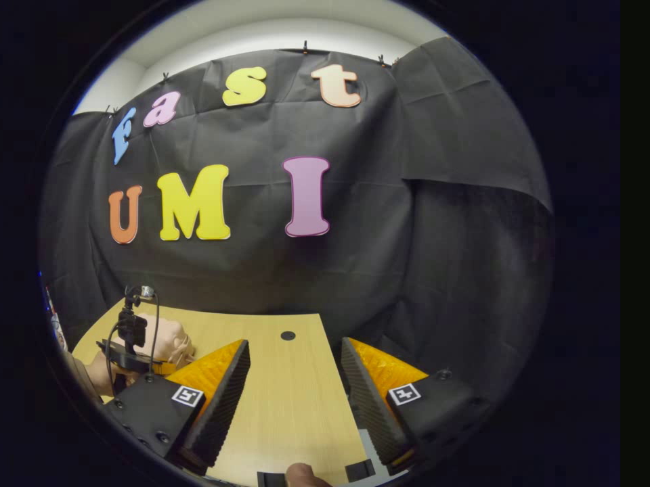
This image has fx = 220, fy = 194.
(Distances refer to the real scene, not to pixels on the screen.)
how far away is the point at column 212, row 195 from the point at column 159, row 276
Use a full sentence. Measured in 3D, the distance from the point at column 159, row 276 to the point at column 212, row 195 is 19.7 in.
Give me the range from the camera to the point at column 142, row 245. Use a full sentence. In this image, the depth of the point at column 142, row 245 is roughly 27.3 in.
The point at column 155, row 217 and the point at column 441, row 202: distance? Use a full sentence. The Euclidean distance from the point at column 155, row 217 to the point at column 441, row 202 measures 45.1 in.
If I'm looking through this camera, how far away is the point at column 159, row 276? Use a full sentence. The point at column 159, row 276 sits 28.4 in from the camera.
